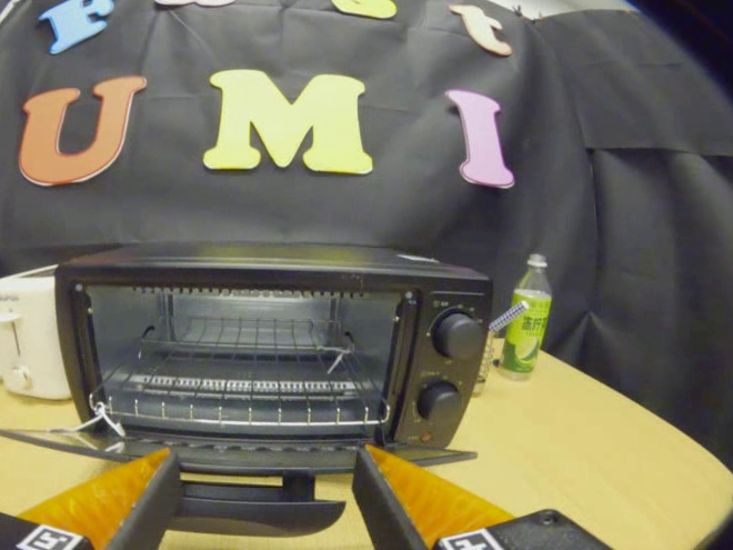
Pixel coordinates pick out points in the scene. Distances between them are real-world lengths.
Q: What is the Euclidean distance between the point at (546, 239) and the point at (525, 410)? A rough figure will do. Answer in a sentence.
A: The 3D distance between the point at (546, 239) and the point at (525, 410) comes to 0.61 meters.
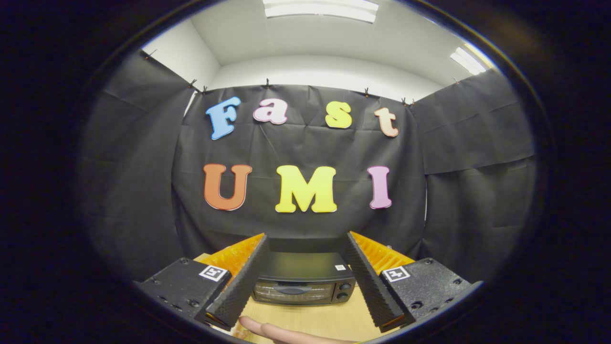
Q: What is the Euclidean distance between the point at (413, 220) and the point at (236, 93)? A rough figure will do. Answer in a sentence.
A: The 3D distance between the point at (413, 220) and the point at (236, 93) comes to 1.70 meters.
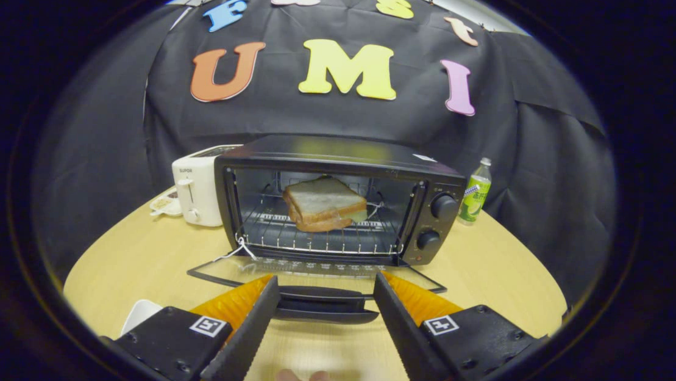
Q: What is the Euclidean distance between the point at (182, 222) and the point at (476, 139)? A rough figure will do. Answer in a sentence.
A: The 3D distance between the point at (182, 222) and the point at (476, 139) comes to 1.05 meters.
